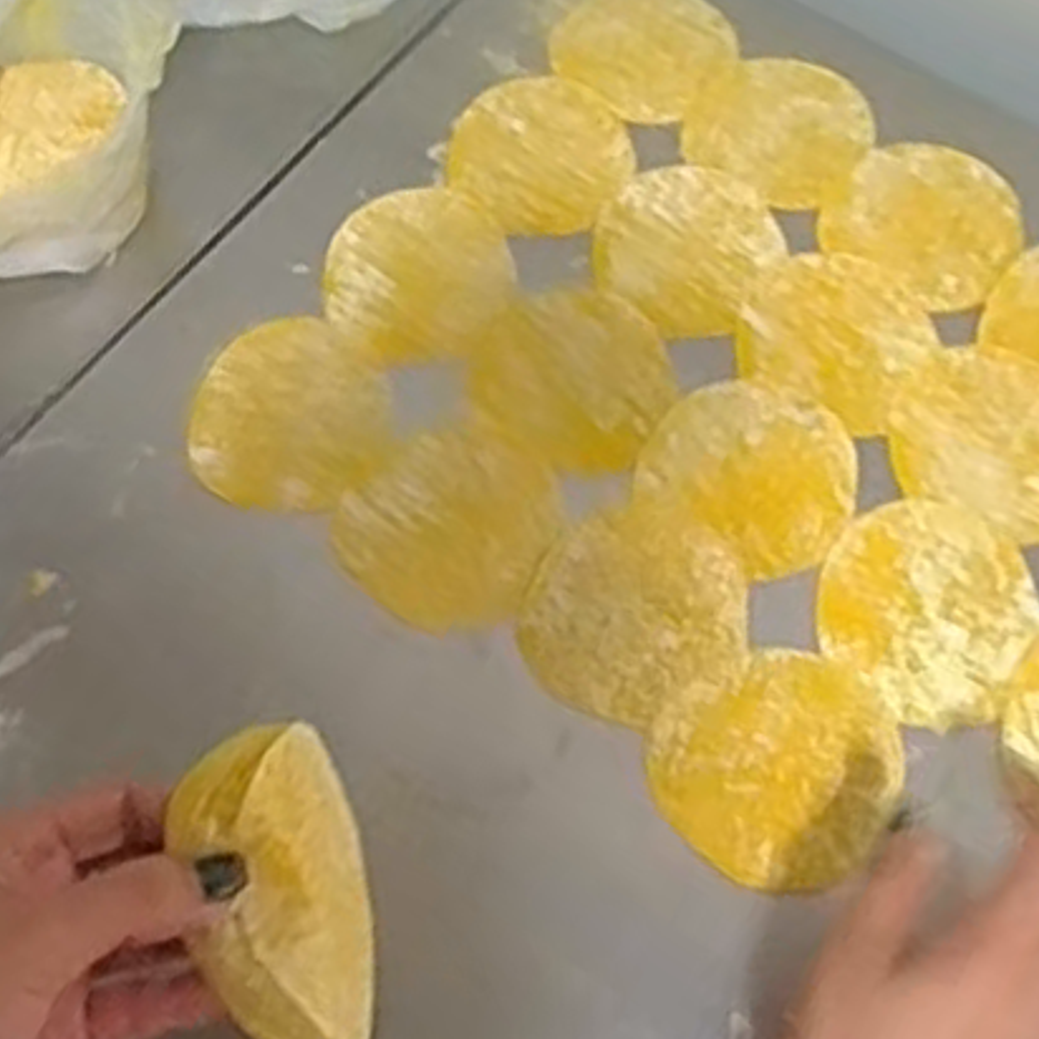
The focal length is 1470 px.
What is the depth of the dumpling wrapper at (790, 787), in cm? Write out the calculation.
Edges: (645, 772), (906, 772)
Physical size ≈ 9.3 cm
Size in pixels = 906 - 645 = 261 px
Distance from the camera = focal length · physical size / size in pixels = 1470 · 9.3 / 261 = 52.4 cm
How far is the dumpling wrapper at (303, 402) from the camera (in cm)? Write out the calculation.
Edges: (186, 419), (394, 419)
Physical size ≈ 8.6 cm
Size in pixels = 394 - 186 = 208 px
Distance from the camera = focal length · physical size / size in pixels = 1470 · 8.6 / 208 = 60.8 cm
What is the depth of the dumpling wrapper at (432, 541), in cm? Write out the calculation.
Edges: (347, 493), (525, 600)
Physical size ≈ 8.1 cm
Size in pixels = √((525 - 347)² + (600 - 493)²) = 208 px
Distance from the camera = focal length · physical size / size in pixels = 1470 · 8.1 / 208 = 57.2 cm
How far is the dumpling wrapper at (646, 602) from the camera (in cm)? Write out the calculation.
Edges: (696, 526), (569, 706)
Physical size ≈ 8.4 cm
Size in pixels = √((696 - 569)² + (706 - 526)²) = 220 px
Distance from the camera = focal length · physical size / size in pixels = 1470 · 8.4 / 220 = 56.1 cm
